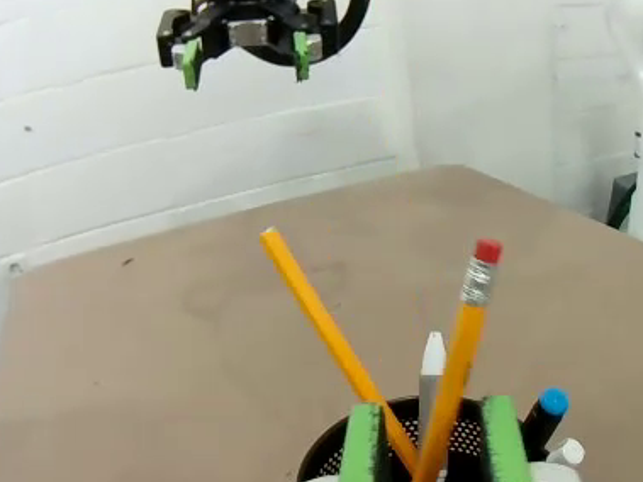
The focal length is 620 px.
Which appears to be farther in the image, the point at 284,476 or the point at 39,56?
the point at 39,56

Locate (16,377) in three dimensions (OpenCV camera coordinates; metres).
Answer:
(-0.257, 0.109, 0.461)

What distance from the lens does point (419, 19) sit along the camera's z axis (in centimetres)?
155.0

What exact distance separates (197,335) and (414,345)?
0.579 ft

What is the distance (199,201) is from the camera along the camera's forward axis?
65.84 inches

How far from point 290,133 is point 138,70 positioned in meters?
0.453

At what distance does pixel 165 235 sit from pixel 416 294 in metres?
0.345

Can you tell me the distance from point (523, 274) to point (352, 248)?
173 millimetres

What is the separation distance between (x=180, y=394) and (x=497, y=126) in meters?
1.515

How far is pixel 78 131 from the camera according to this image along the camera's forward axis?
4.943ft

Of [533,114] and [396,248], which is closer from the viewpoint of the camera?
[396,248]

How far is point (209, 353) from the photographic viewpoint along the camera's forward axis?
456mm

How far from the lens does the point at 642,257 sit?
0.494 m

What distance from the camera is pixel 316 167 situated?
5.695ft

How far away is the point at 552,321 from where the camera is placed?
0.427 metres

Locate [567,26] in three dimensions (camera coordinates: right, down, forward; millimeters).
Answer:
(774, -705, 1794)

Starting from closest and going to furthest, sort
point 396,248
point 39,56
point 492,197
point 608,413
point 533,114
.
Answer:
point 608,413 → point 396,248 → point 492,197 → point 39,56 → point 533,114

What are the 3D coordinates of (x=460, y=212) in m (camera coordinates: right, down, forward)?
(0.149, -0.031, 0.649)

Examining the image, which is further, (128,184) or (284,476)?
(128,184)

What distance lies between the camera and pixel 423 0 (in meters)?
1.534

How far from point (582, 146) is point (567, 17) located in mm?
452

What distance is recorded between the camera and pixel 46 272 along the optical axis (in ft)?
2.175

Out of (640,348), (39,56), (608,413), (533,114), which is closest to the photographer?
(608,413)
